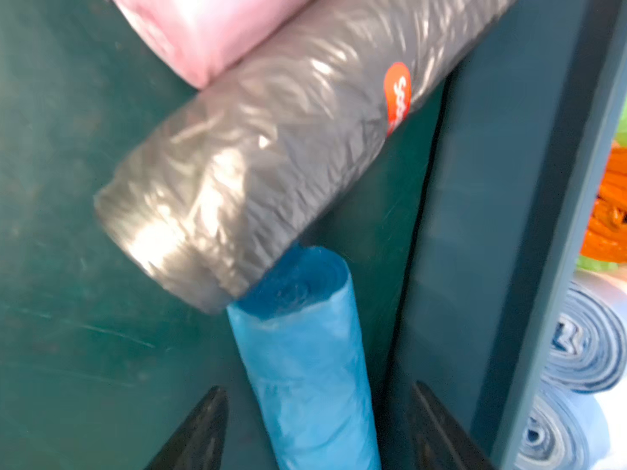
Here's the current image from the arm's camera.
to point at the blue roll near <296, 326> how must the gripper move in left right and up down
left 0.3 in; up 1.1 in
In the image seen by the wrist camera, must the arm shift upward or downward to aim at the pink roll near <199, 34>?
up
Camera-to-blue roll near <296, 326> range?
3.4 in
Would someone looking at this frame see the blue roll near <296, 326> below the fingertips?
no
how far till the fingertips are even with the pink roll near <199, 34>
0.6 in
